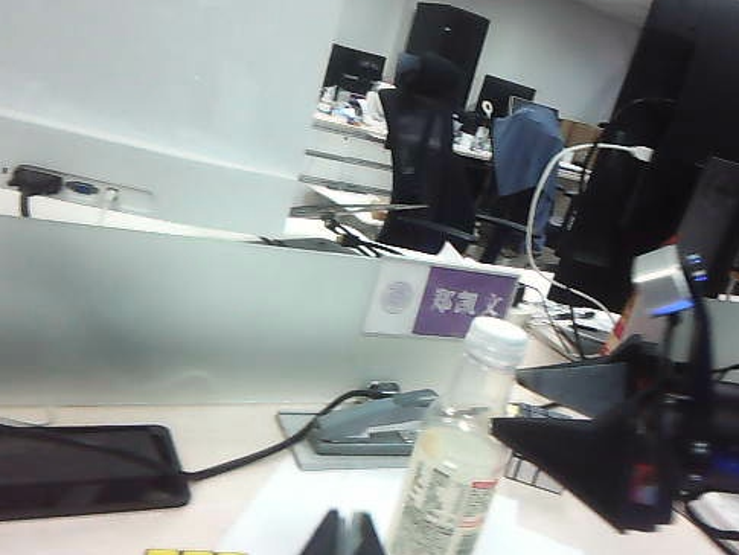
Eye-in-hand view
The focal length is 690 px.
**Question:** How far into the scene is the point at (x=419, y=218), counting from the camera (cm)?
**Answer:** 210.7cm

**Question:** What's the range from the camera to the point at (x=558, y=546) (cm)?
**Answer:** 59.2cm

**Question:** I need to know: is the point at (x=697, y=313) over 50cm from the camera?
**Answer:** nope

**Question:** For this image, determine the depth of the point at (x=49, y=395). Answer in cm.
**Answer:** 61.7cm

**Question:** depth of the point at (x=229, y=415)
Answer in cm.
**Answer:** 67.0cm

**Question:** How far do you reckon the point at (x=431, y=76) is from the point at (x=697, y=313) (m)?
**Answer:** 2.037m

